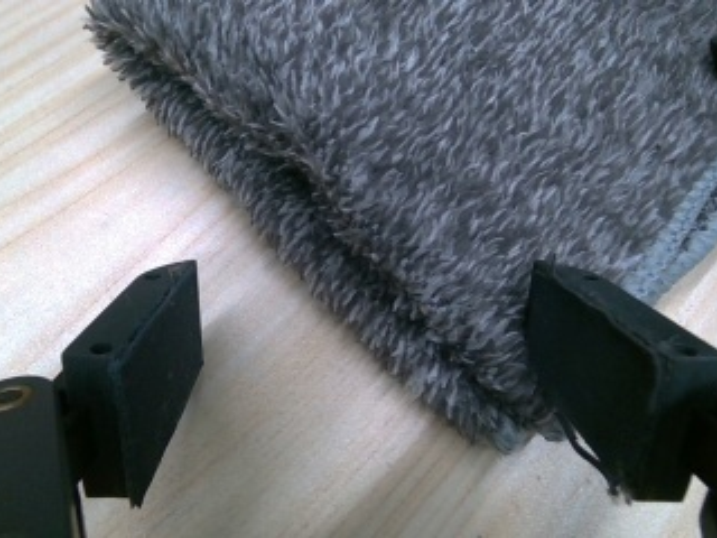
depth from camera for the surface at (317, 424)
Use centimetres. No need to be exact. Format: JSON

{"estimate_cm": 10}

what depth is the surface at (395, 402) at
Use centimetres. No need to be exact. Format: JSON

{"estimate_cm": 11}

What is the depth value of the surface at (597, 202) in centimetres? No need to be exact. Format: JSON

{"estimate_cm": 10}

